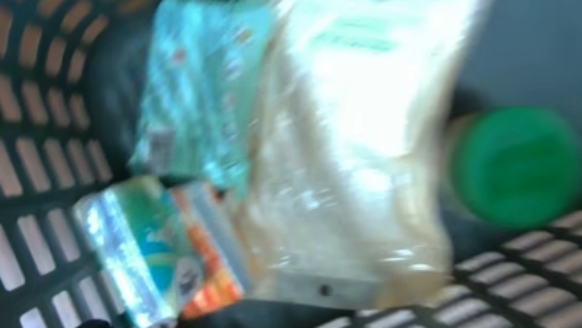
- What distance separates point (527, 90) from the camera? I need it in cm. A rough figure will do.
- 32 cm
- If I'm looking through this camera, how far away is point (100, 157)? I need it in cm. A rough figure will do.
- 30 cm
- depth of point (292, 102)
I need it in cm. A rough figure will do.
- 29 cm
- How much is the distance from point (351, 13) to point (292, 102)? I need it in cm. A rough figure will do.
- 6 cm
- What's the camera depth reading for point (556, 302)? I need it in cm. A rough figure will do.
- 24 cm
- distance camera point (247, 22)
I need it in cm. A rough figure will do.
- 28 cm
